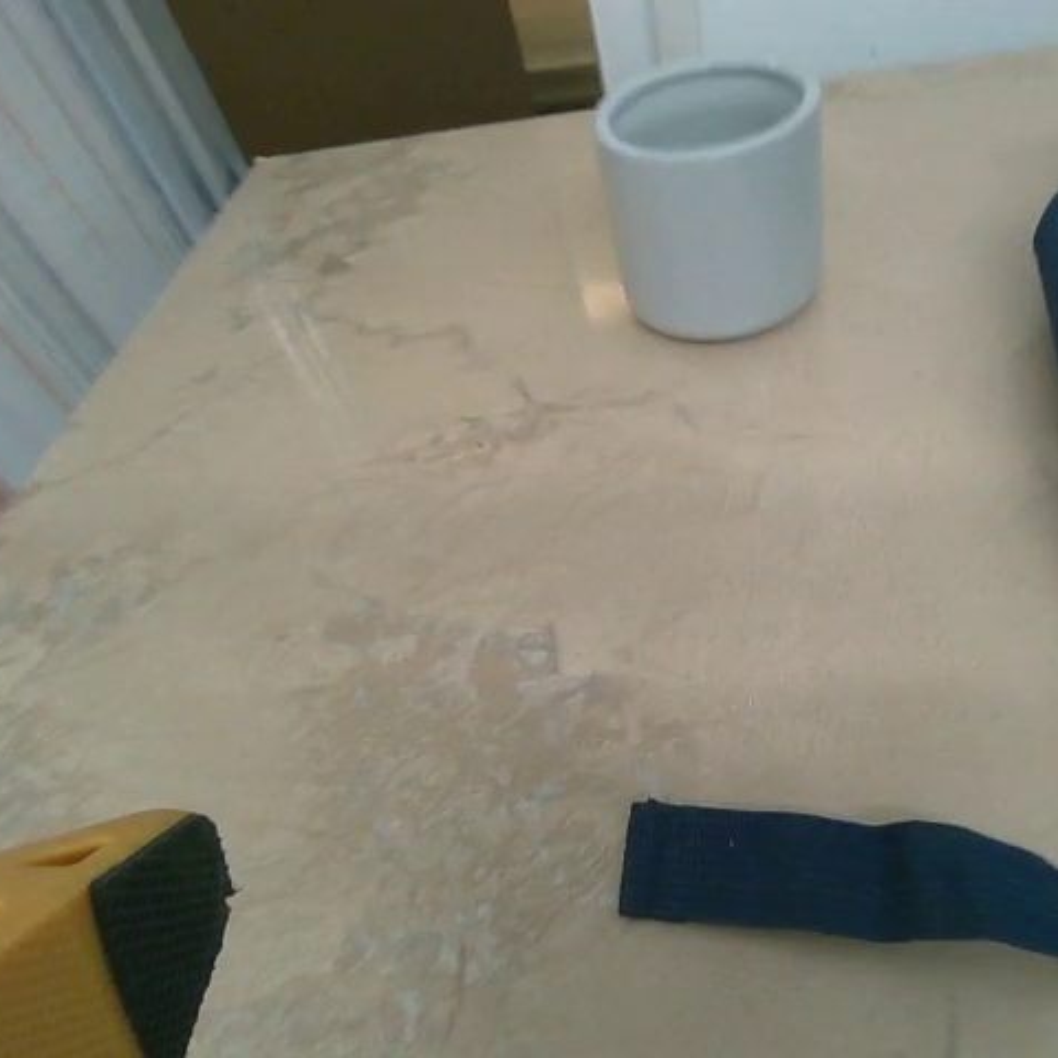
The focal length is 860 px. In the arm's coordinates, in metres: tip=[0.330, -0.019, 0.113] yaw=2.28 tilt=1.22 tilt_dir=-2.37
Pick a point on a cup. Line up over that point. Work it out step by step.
Cup: pixel (713, 192)
Spot straight below the gripper: (714, 1051)
Gap right in the image ≈ 0.018 m
Gap up in the image ≈ 0.215 m
Image right, in the arm's axes = (cos(yaw), sin(yaw)) = (cos(2.28), sin(2.28)) = (-0.651, 0.759)
Image up, in the arm's axes = (-sin(yaw), cos(yaw)) = (-0.759, -0.651)
Move = gap right × image right + gap up × image up = 0.018 × (-0.651, 0.759) + 0.215 × (-0.759, -0.651) = (-0.175, -0.126) m
Goal = tip + move = (0.330, -0.019) + (-0.175, -0.126) = (0.155, -0.145) m
Length of the move = √((-0.175)² + (-0.126)²) = 0.216 m
Already lined up (within 0.02 m)? 0.216 ≥ 0.02, so no
